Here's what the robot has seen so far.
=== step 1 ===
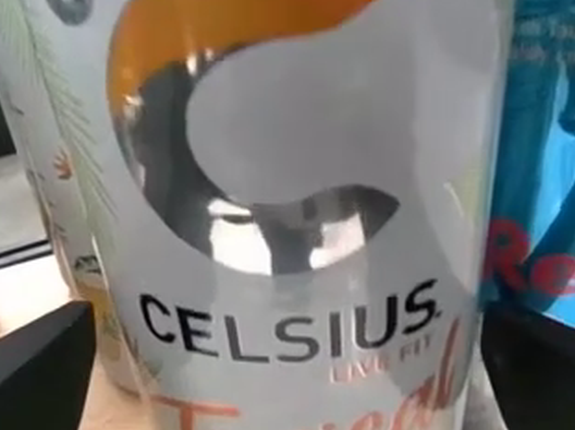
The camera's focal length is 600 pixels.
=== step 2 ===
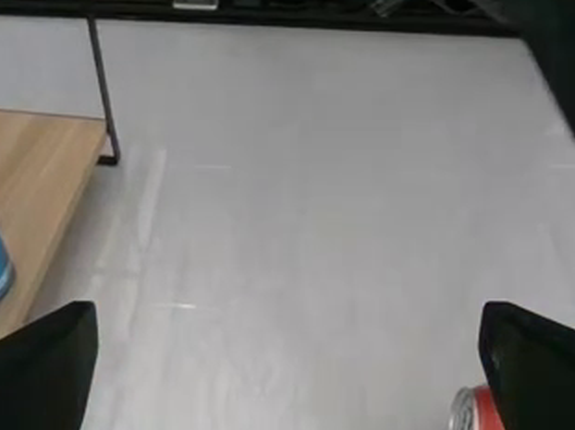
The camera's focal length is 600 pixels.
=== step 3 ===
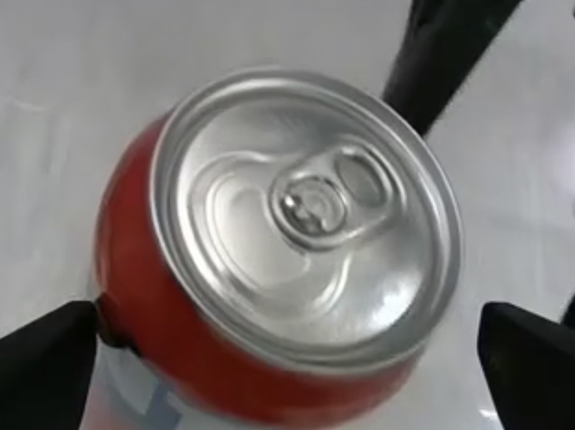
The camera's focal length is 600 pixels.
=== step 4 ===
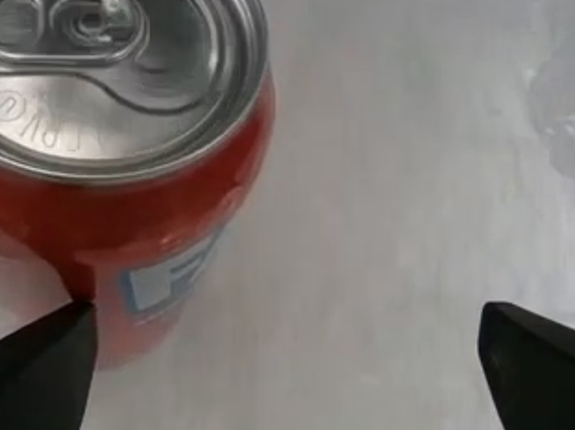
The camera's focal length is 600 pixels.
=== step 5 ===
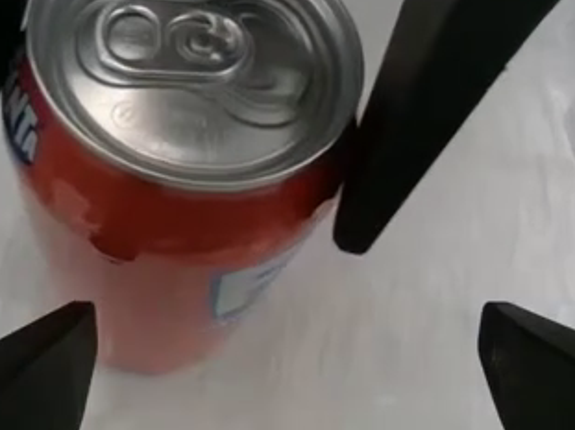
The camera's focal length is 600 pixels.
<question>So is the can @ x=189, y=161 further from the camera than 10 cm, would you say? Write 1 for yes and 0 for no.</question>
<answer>0</answer>
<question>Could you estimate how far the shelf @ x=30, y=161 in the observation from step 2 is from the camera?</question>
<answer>44.9 cm</answer>
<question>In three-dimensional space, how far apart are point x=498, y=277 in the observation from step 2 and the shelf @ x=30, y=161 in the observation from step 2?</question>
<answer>36.7 cm</answer>
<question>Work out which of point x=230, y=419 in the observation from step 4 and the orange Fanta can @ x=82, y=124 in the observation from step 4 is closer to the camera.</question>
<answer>The orange Fanta can @ x=82, y=124 in the observation from step 4</answer>
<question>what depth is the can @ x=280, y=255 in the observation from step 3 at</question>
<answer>8.5 cm</answer>
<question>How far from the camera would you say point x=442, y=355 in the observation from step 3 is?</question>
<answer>24.2 cm</answer>
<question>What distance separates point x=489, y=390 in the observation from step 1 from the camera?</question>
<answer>12.6 cm</answer>
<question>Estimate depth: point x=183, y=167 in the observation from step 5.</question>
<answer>8.1 cm</answer>
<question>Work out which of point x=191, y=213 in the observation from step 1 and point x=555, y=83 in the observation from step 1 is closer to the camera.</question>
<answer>Point x=191, y=213 in the observation from step 1</answer>
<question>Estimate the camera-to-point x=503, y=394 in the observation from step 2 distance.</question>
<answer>10.1 cm</answer>
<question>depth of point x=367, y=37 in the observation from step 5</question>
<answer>27.7 cm</answer>
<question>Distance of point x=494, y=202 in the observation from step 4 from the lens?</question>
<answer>25.7 cm</answer>
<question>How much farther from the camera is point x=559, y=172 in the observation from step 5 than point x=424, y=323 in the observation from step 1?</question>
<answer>19.9 cm</answer>
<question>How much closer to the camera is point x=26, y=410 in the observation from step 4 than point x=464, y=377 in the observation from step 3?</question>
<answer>16.7 cm</answer>
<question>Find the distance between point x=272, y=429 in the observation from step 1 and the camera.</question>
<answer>7.6 cm</answer>
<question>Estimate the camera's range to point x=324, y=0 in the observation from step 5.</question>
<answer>10.0 cm</answer>
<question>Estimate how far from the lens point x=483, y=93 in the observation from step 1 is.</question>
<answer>6.5 cm</answer>
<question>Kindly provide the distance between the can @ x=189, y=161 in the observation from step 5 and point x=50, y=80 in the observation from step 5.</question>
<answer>2.3 cm</answer>
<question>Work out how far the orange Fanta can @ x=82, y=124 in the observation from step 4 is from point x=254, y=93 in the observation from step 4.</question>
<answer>2.4 cm</answer>
